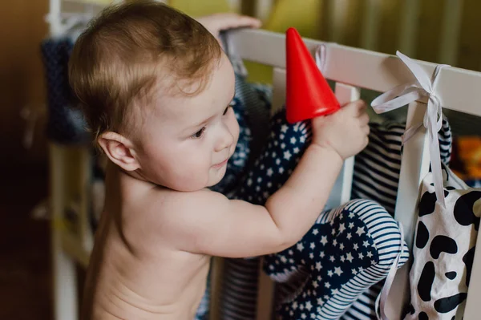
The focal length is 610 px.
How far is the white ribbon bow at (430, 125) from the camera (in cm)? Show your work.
Opposite edges: (441, 64), (440, 203)
Physical size: about 15.6 cm
Apparent size = sqrt((441 - 440)^2 + (203 - 64)^2) = 139 px
Distance from the camera = focal length * physical size / apparent size = 610 * 15.6 / 139 = 68.5 cm
